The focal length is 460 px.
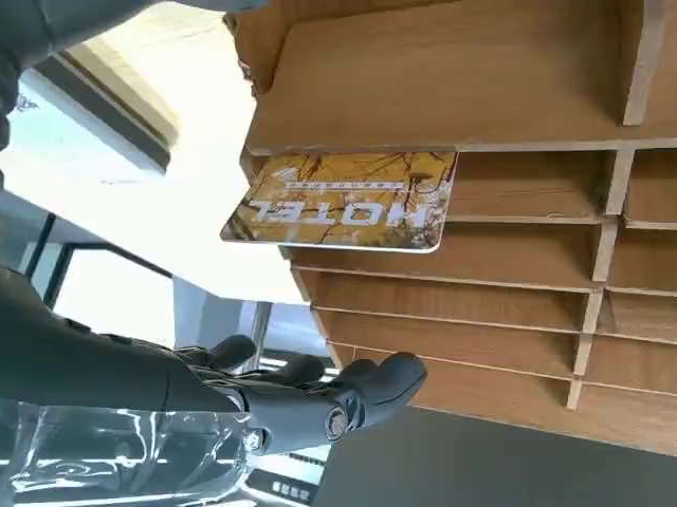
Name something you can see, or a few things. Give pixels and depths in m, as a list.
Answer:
- card (344, 202): 0.113 m

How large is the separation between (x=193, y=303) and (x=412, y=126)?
1480 mm

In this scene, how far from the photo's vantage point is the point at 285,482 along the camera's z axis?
6192 mm

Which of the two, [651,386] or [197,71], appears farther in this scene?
[197,71]

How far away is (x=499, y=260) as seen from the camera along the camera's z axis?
0.498ft

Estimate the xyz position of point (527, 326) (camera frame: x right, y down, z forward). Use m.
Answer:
(0.066, 0.026, 0.164)

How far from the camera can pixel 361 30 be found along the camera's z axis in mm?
143

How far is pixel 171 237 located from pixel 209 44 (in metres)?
0.322

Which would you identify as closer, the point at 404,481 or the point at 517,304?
the point at 517,304

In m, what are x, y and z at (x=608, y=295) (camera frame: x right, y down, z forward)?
(0.089, 0.014, 0.156)

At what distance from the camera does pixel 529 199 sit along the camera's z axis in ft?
0.433

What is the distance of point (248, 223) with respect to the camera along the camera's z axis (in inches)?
4.49

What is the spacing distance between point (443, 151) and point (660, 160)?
5.7cm

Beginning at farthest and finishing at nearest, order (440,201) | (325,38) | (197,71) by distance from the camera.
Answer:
(197,71)
(325,38)
(440,201)

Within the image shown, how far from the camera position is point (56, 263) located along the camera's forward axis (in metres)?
3.309

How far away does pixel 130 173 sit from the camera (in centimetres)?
29.4

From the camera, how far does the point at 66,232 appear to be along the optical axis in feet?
10.301

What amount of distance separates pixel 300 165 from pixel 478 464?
0.245 metres
